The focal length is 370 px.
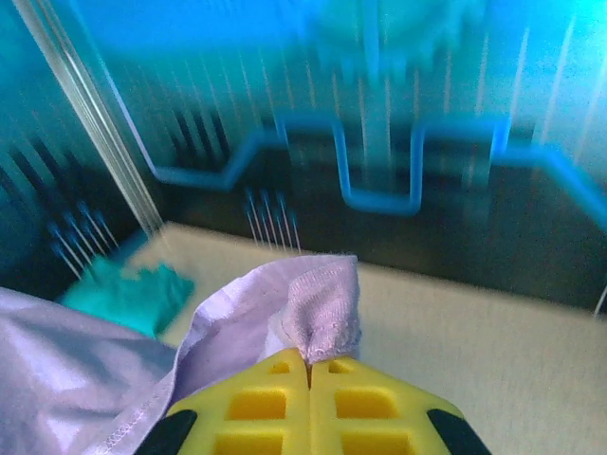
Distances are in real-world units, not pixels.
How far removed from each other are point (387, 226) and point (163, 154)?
1.615ft

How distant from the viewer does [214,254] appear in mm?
808

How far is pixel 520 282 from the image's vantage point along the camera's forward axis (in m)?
0.567

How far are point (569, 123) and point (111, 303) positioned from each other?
745 mm

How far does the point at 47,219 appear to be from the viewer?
0.748 meters

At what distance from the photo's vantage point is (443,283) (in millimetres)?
639

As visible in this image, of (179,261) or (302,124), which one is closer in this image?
(302,124)

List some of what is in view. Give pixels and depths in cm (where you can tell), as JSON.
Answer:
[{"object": "teal-green cloth", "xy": [128, 289], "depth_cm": 69.7}, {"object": "t-shirt", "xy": [322, 303]}]

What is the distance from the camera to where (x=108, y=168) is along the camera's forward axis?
0.842 m

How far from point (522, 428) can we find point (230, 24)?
65.8cm

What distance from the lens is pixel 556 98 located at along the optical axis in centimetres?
40.3

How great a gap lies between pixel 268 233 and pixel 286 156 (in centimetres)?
20.3

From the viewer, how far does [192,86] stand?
63.6 centimetres

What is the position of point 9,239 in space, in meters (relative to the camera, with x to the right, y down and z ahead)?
(-0.558, 0.015, 0.695)

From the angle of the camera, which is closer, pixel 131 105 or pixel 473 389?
pixel 473 389

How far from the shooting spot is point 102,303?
67.8 cm

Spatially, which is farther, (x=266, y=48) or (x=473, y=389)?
(x=266, y=48)

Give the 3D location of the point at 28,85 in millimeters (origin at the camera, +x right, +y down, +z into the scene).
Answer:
(-512, -270, 681)
